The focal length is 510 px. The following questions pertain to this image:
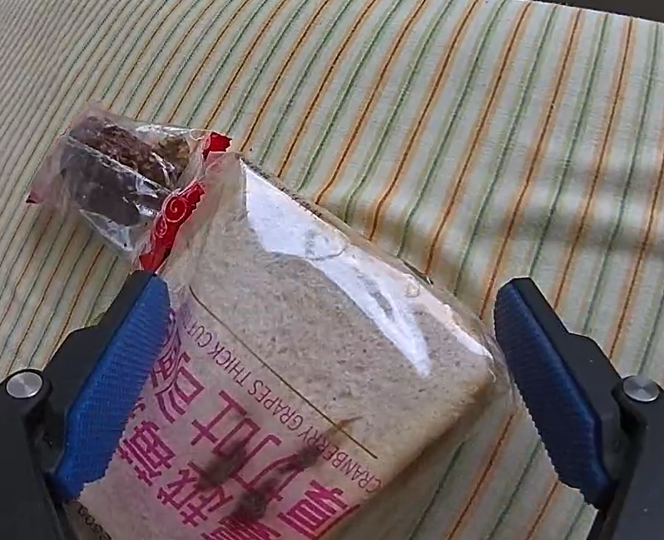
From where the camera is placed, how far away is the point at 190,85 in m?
0.185

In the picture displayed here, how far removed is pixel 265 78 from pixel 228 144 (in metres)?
0.031

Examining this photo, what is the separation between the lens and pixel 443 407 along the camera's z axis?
93mm

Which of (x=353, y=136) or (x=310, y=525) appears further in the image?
(x=353, y=136)

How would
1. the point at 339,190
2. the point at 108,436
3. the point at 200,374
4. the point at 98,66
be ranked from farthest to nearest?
the point at 98,66 > the point at 339,190 > the point at 200,374 > the point at 108,436

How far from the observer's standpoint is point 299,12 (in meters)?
0.178

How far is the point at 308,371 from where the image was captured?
10.2cm

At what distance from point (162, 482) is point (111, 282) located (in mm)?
90

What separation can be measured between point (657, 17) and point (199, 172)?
635mm

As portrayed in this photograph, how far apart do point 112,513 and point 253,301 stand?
64mm

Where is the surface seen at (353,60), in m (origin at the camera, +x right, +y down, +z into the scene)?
(0.007, -0.070, 0.163)

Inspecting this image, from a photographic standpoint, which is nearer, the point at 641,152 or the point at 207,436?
the point at 207,436

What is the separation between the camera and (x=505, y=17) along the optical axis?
0.149m

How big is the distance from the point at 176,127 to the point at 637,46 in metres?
0.165

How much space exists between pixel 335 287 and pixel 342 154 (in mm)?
61

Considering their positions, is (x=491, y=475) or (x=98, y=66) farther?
(x=98, y=66)

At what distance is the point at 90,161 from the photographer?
16.2 cm

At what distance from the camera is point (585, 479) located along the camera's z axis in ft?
0.220

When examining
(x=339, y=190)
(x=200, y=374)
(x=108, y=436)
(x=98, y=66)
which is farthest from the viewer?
(x=98, y=66)

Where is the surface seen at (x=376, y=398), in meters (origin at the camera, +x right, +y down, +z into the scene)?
(0.008, 0.025, 0.097)

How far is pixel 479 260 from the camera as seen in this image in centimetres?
13.2

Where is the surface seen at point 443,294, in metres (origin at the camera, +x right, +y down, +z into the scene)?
(0.024, 0.006, 0.109)

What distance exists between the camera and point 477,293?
130 millimetres
